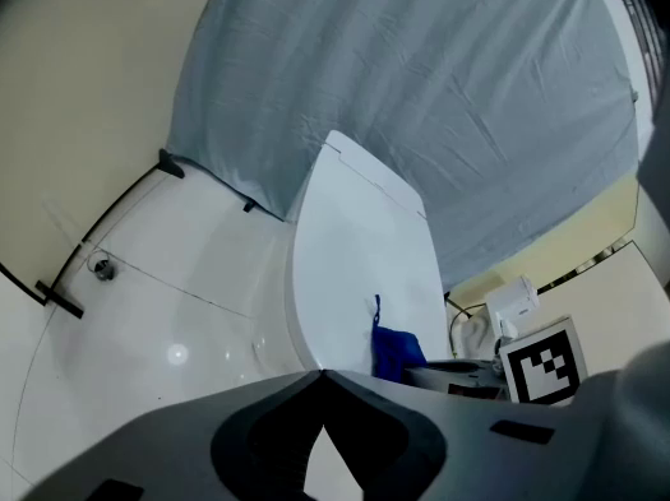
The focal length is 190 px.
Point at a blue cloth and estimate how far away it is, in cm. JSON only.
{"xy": [396, 349], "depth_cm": 23.2}
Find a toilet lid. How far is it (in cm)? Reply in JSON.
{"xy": [361, 241], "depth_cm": 33.8}
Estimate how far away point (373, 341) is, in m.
0.247
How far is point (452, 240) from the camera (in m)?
0.958
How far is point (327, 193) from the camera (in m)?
0.345
